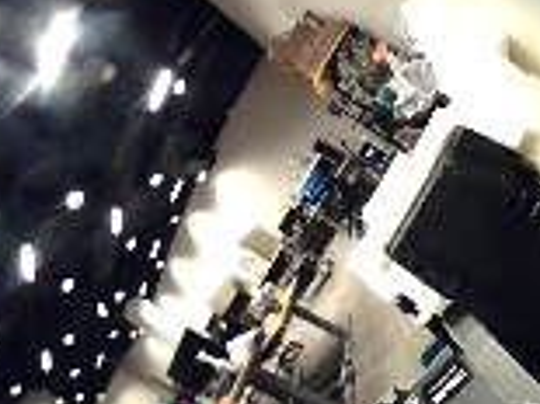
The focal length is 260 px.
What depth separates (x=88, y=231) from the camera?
4499 mm

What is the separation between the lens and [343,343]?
239.0 cm

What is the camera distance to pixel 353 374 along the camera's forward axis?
5.961ft

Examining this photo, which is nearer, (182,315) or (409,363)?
(409,363)

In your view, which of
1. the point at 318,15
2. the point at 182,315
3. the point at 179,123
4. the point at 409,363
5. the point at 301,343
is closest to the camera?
the point at 409,363

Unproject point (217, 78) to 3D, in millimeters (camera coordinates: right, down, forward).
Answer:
(-1230, -2687, 5559)

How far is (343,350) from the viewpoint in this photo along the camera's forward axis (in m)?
2.300

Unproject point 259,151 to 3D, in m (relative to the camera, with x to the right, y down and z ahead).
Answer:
(-0.287, -1.264, 6.661)

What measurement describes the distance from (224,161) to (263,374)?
5.975m

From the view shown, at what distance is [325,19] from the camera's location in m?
1.856

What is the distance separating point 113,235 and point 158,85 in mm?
3192

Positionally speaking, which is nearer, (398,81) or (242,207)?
(398,81)

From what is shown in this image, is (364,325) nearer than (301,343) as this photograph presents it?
Yes

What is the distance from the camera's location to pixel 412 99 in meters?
0.919

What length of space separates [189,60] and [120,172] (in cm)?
233.9

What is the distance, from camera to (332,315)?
3.091 metres

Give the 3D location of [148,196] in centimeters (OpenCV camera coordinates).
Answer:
(-272.5, -10.7, 579.1)

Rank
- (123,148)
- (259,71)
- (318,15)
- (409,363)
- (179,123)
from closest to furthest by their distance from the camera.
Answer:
(409,363) → (318,15) → (123,148) → (179,123) → (259,71)

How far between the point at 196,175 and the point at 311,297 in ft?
14.839

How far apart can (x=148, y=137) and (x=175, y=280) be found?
4539 millimetres

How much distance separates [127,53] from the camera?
3254mm

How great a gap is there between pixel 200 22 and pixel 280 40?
300.3 centimetres

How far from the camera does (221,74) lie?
558.2 centimetres
